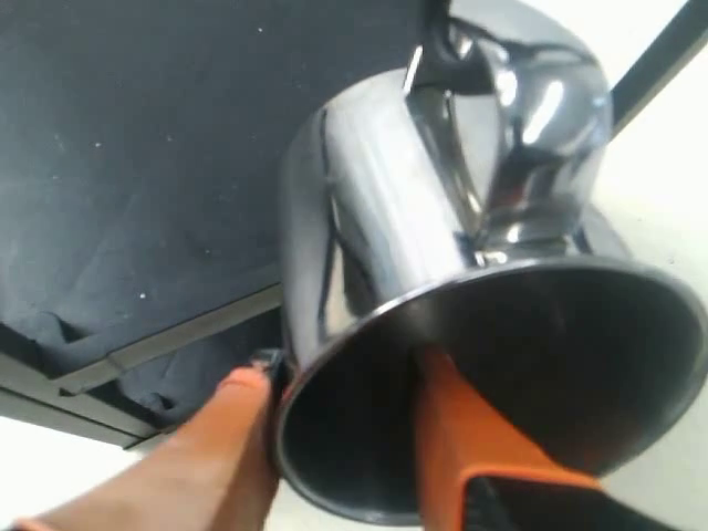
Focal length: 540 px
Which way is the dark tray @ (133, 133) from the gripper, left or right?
Left.
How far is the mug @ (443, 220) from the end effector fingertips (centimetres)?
5.2 cm.
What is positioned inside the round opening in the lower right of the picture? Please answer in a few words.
An orange gripper finger
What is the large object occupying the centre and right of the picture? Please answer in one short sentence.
It is a shiny metal mug with a handle.
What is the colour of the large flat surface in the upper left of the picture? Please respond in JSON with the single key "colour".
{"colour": "black"}
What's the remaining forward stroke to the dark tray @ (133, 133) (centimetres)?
10.1 cm.
